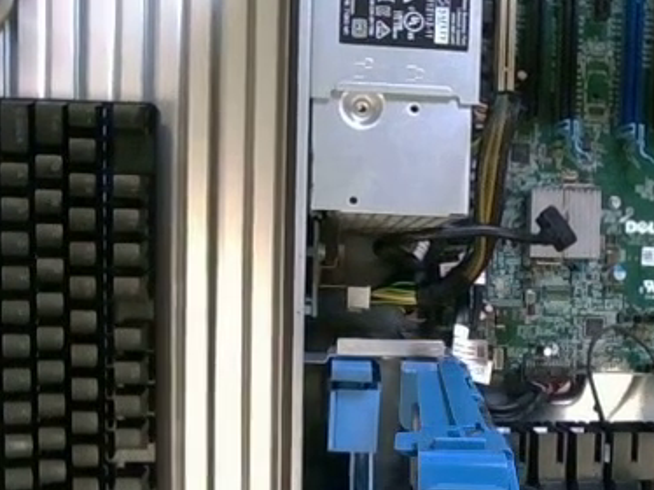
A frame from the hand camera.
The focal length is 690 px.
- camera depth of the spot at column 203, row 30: 0.451 m.
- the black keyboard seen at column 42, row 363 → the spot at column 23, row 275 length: 0.051 m.
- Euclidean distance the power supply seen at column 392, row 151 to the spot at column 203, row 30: 0.224 m.
